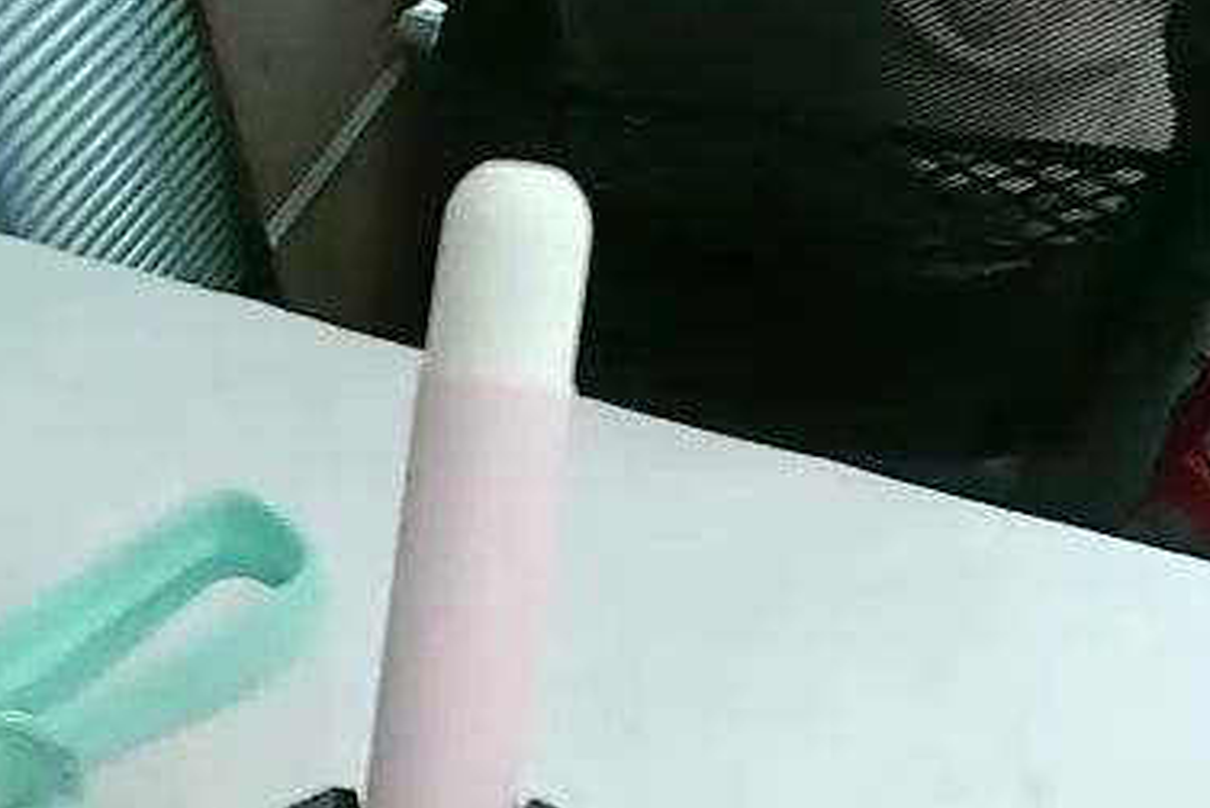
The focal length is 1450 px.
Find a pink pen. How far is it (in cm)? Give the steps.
Position in the image: (487, 474)
Edges: (371, 763), (515, 781)
Size in pixels = √((515 − 371)² + (781 − 763)²) = 145 px
True size ≈ 1.4 cm
Distance = focal length × true size / size in pixels = 1450 × 1.4 / 145 = 14.0 cm
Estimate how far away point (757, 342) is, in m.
0.798
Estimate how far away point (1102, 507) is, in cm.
78.8
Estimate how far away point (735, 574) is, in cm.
48.2
